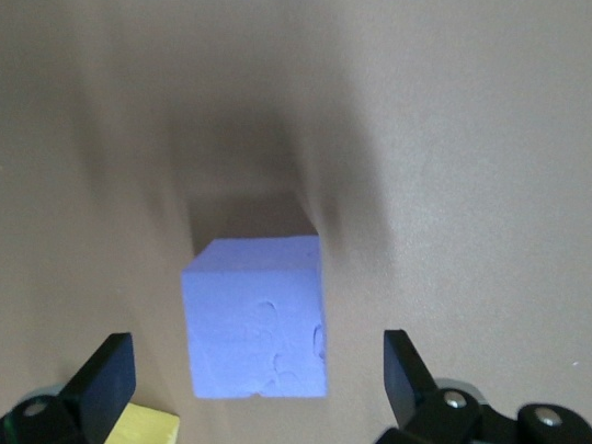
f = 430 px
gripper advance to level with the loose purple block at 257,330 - 0.008 meters.
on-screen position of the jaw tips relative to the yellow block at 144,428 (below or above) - Above.
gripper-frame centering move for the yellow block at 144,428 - 0.067 meters left, 0.082 meters down.
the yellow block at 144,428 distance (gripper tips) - 0.121 meters.
